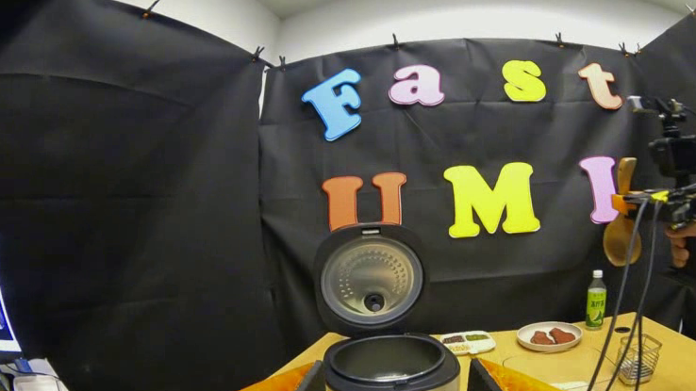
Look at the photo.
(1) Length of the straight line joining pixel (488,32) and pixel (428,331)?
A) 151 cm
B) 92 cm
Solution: A)
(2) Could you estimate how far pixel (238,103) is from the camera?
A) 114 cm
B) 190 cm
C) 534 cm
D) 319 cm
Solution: A)
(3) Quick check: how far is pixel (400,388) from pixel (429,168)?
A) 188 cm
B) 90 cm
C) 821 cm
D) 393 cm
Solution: B)
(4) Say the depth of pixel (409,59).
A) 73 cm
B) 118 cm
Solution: B)
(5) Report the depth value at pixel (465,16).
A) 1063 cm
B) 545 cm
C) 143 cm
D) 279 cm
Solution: C)
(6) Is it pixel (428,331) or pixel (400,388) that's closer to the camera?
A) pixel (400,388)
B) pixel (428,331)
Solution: A)
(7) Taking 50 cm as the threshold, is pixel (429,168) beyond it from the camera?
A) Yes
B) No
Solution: A)
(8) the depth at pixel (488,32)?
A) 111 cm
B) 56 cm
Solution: A)
